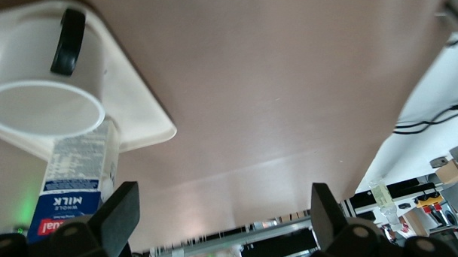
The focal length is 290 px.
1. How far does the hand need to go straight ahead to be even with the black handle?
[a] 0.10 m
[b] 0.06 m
a
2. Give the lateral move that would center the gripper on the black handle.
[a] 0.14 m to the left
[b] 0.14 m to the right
a
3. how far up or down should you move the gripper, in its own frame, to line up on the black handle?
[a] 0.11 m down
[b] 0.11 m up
b
